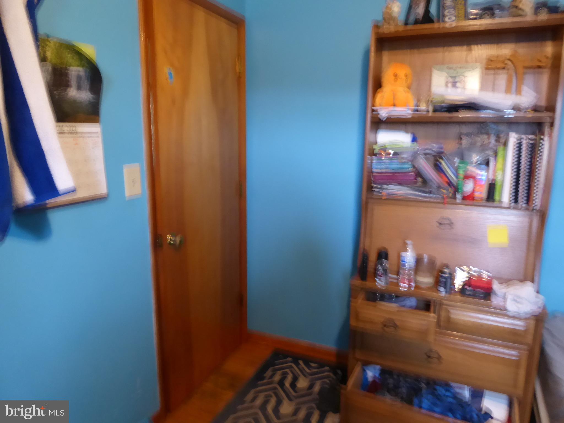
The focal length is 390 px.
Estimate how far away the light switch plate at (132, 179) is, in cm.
157.4
